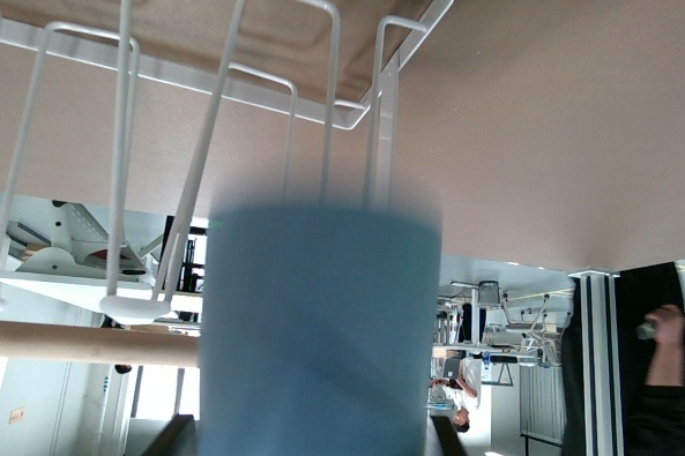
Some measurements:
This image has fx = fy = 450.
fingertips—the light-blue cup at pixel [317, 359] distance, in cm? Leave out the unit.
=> 7.0
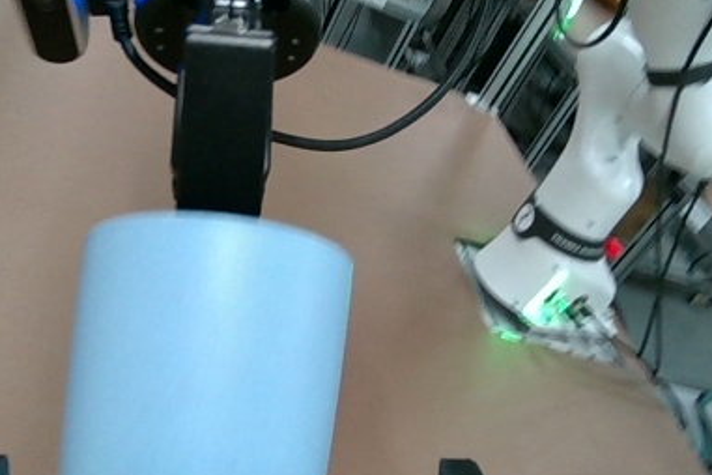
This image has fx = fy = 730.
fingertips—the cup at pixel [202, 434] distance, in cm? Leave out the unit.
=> 2.5
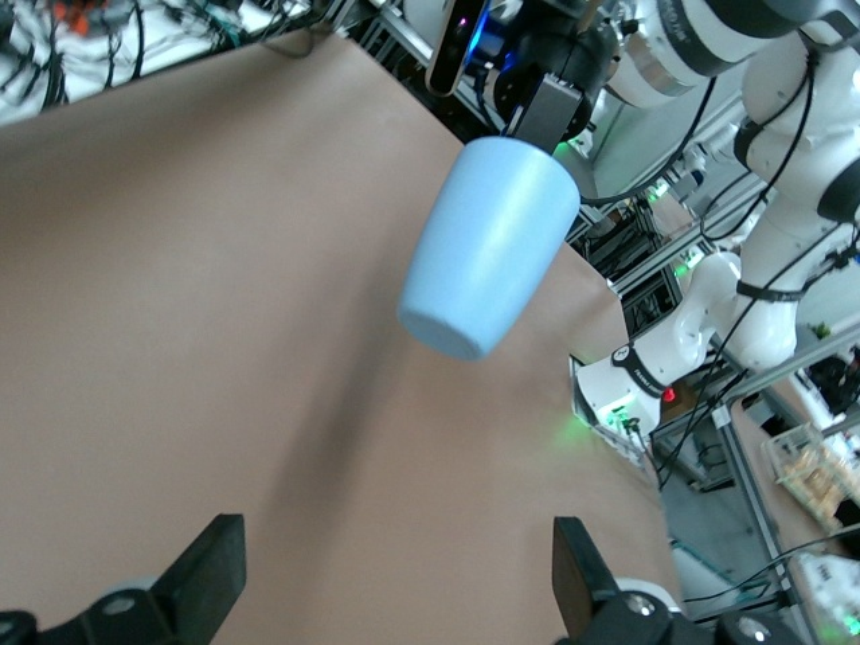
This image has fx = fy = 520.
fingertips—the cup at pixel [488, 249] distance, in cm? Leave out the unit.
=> 15.8
